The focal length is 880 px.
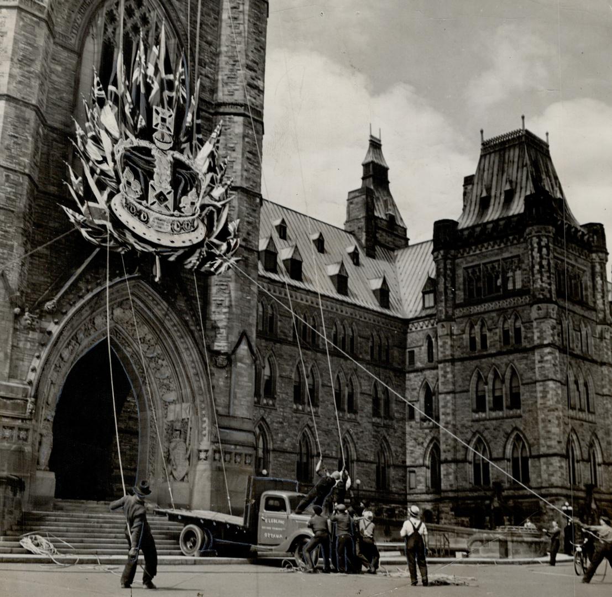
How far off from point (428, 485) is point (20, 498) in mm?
29980

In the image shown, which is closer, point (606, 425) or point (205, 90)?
point (205, 90)

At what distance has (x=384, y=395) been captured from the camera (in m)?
46.8

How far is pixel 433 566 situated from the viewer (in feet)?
67.7

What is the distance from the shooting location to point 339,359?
44375 mm

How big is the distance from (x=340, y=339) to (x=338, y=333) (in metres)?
0.35

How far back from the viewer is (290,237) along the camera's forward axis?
4519 cm

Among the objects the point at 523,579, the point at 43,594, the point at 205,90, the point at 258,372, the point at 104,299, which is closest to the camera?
the point at 43,594

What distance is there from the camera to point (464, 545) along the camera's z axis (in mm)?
33750

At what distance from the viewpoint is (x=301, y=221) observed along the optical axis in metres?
47.7

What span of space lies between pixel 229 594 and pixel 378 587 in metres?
2.73

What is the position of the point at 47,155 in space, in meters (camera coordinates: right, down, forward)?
(-6.36, -3.53, 21.55)

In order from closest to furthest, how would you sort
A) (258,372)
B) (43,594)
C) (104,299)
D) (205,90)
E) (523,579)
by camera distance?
(43,594), (523,579), (104,299), (205,90), (258,372)

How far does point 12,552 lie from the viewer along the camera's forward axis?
57.1ft

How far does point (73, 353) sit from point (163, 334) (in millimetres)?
2795

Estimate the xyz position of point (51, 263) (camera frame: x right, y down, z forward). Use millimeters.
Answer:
(-6086, -840, 20969)

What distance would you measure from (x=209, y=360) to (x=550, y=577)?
10.5 metres

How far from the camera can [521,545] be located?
28.9 meters

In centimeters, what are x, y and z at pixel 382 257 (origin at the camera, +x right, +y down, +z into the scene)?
(458, -244, 5256)

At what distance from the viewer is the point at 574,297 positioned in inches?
1704

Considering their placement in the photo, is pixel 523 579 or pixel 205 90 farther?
pixel 205 90

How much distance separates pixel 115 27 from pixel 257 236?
23.2 feet

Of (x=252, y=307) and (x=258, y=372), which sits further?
(x=258, y=372)
